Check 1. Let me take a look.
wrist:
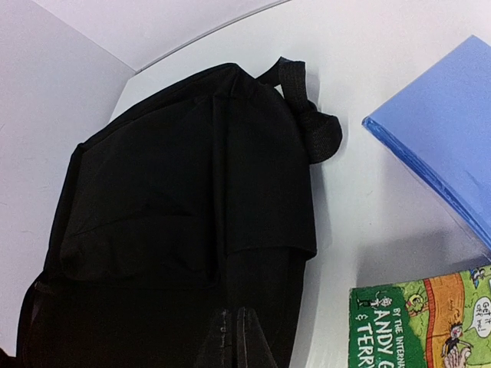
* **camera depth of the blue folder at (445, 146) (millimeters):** 131
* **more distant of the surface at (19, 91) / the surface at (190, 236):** surface at (19, 91)
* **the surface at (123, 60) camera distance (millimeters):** 656
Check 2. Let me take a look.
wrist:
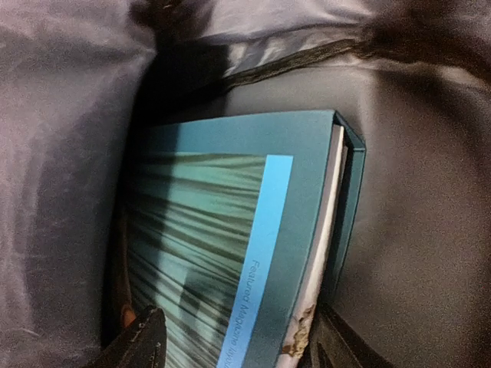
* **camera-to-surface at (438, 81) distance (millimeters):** 85
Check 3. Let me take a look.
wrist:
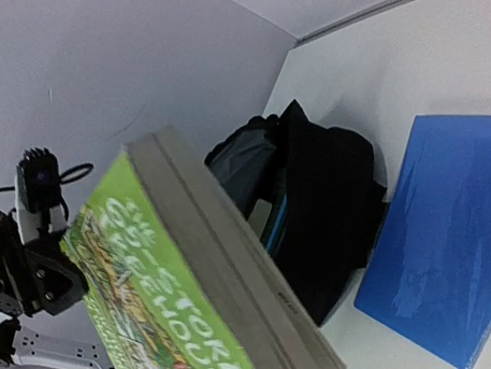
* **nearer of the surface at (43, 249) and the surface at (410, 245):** surface at (43, 249)
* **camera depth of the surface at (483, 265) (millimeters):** 263
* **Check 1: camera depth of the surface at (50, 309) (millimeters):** 259
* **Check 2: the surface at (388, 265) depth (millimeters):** 88
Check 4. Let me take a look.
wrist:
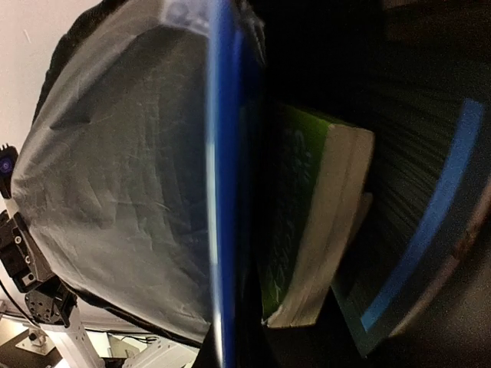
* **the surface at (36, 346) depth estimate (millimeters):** 510
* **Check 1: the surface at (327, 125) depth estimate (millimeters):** 216
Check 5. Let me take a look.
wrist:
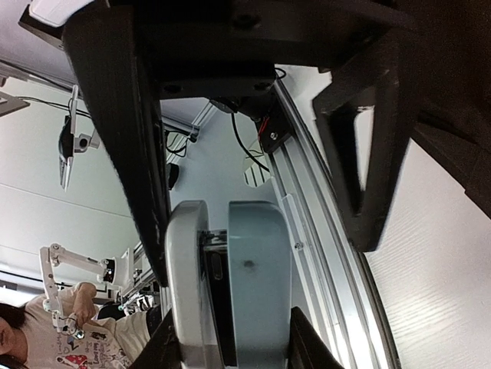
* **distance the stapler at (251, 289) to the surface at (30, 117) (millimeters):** 1489
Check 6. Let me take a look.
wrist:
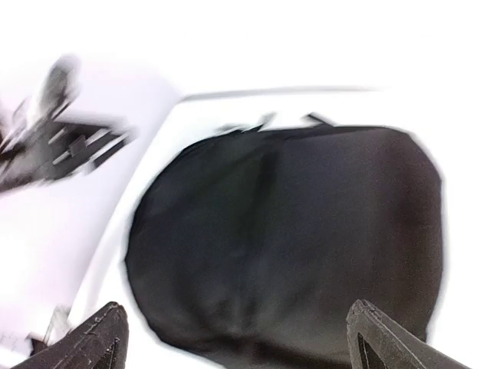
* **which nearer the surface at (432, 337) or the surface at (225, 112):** surface at (432, 337)
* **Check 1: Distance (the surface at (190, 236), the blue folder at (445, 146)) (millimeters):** 204
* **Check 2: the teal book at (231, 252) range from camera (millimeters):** 96
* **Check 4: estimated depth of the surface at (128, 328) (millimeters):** 573
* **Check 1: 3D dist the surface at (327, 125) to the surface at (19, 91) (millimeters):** 660
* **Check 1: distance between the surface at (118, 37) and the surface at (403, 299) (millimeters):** 759
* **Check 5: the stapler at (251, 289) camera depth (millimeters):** 64
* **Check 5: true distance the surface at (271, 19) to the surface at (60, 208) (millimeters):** 1870
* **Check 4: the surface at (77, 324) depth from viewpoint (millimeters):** 326
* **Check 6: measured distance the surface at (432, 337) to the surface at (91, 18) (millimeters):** 915
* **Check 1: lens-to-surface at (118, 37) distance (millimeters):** 568
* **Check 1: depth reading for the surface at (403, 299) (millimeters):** 132
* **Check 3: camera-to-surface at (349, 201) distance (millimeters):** 405
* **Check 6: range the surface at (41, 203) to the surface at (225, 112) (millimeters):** 505
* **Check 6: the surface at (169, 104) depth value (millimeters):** 769
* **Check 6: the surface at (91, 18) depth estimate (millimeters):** 516
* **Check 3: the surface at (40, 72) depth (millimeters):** 680
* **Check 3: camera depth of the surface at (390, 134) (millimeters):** 442
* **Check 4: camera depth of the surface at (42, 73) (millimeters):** 335
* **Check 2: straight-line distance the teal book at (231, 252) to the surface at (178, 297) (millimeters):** 39
